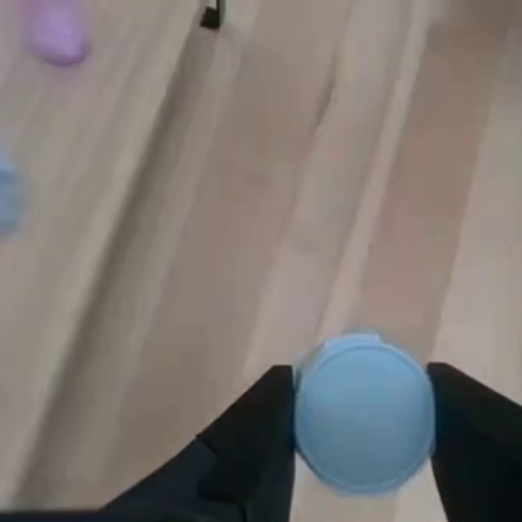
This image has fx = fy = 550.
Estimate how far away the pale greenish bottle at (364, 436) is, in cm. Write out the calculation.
True size ≈ 2.9 cm
Edges: (364, 331), (364, 494)
Apparent size = 494 - 331 = 163 px
Distance = focal length * true size / apparent size = 550 * 2.9 / 163 = 9.8 cm
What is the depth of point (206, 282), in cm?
27.2
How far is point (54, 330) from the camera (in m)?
0.215
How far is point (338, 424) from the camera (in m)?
0.097
